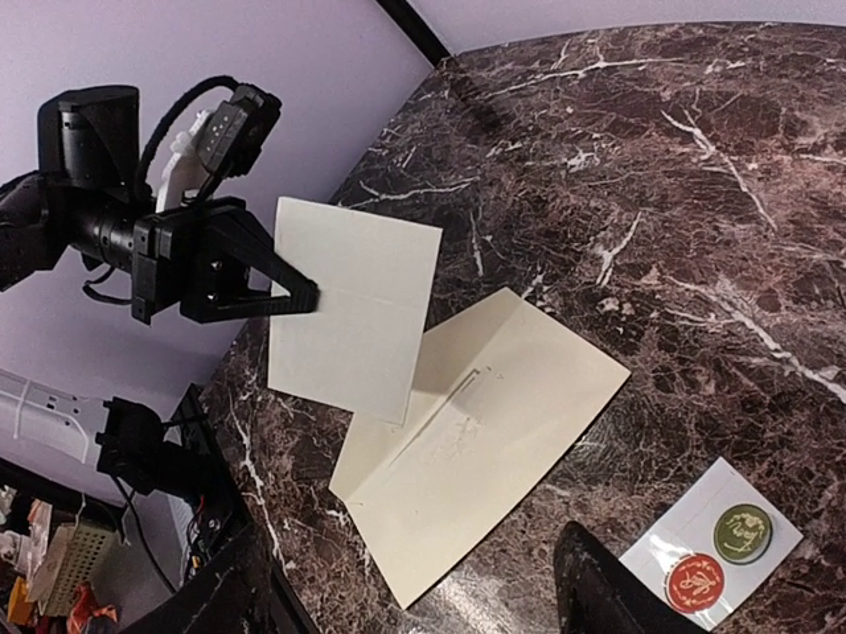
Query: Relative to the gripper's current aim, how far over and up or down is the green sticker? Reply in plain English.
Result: 169 millimeters right and 82 millimeters down in the gripper's own frame.
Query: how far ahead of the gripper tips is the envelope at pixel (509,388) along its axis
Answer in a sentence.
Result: That'd be 196 millimeters.
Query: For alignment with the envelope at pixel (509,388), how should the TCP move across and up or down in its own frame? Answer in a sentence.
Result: The in-plane displacement from the gripper axis to the envelope at pixel (509,388) amounts to 68 millimeters right and 91 millimeters down.
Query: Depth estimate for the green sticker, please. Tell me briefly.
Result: Approximately 170 millimeters.
